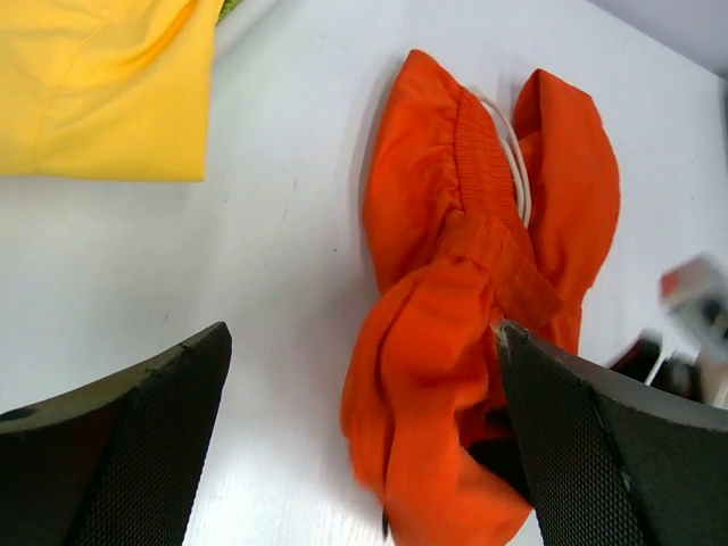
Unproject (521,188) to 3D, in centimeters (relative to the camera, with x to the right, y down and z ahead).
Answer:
(13.9, -8.0, 40.0)

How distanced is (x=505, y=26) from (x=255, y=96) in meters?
0.299

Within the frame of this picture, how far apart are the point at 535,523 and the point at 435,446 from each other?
22.8 cm

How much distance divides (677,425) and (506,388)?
0.252 ft

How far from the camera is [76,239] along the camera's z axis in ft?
0.977

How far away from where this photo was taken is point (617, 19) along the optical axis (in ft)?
1.831

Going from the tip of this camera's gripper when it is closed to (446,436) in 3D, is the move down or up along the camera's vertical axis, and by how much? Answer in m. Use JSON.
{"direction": "down", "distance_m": 0.064}

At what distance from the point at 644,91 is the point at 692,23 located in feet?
0.462

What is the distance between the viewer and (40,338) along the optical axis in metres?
0.281

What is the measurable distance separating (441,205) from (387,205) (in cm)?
4.4

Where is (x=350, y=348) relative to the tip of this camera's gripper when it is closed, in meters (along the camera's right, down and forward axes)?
(-0.012, 0.039, 0.204)

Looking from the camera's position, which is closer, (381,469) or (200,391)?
(200,391)

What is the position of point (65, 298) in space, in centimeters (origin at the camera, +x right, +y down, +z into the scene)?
(-19.9, 1.4, 28.9)

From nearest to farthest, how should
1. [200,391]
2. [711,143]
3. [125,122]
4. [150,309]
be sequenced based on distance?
[200,391] < [125,122] < [150,309] < [711,143]

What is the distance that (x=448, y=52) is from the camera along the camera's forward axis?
1.466ft

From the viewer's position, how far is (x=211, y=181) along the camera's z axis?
13.32 inches

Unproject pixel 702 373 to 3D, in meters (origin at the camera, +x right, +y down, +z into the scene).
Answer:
(0.180, 0.052, 0.237)

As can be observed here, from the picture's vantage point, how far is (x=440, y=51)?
0.443m

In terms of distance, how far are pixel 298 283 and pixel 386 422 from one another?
0.462 feet

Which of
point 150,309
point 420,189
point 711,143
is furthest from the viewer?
point 711,143

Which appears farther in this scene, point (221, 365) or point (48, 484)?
point (221, 365)

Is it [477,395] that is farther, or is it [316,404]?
[316,404]

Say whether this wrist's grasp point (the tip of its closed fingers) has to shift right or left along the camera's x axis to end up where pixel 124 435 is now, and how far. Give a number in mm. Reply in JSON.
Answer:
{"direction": "left", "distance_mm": 45}

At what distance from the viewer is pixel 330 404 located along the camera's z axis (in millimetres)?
339

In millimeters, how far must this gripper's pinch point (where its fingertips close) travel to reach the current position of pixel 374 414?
119

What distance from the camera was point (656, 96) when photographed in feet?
1.840

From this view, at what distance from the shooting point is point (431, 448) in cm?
22.8
